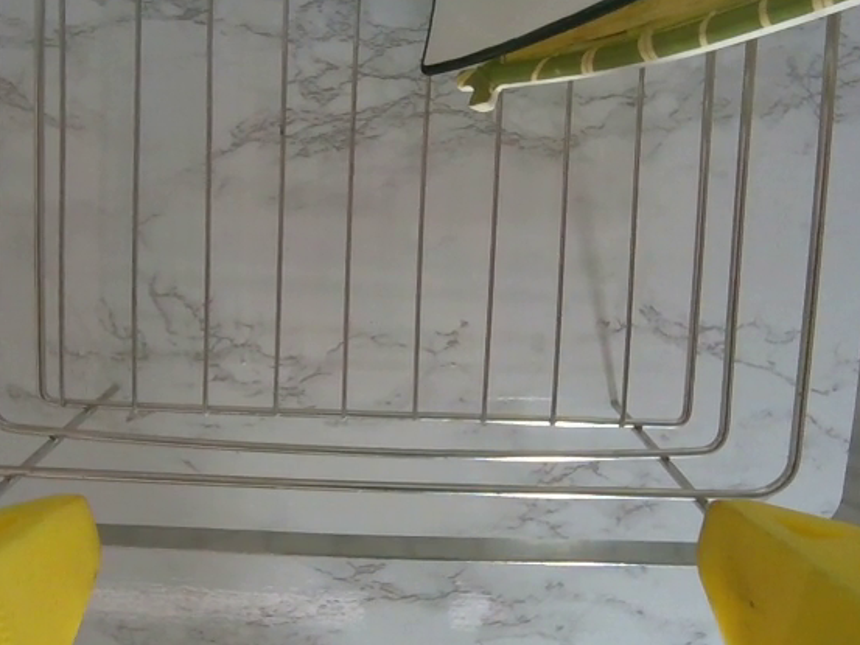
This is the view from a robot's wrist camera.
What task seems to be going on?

Possibly loading or unloading a wire rack.

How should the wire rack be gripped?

Close the fingers on one of its outer rim wires and lift it gently, keeping it level.

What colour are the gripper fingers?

The gripper fingers are yellow.

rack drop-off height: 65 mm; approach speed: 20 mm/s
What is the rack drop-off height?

65 mm

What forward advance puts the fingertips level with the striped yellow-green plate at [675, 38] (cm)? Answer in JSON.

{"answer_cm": 12.3}

